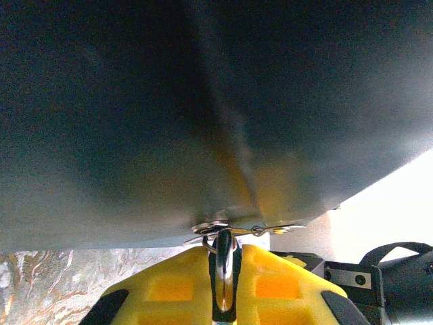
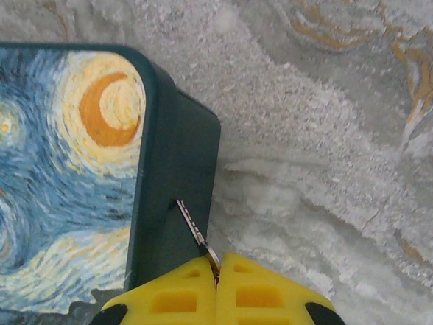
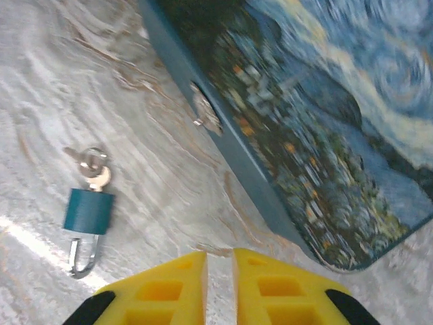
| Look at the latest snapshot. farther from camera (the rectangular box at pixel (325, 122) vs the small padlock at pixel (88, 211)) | The small padlock. |
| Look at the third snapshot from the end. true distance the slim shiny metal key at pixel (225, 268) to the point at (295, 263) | 0.096 meters. |
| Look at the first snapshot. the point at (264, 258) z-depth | 0.079 meters. |
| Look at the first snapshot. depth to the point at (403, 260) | 0.204 meters. |
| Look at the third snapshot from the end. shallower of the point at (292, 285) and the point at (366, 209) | The point at (292, 285). |
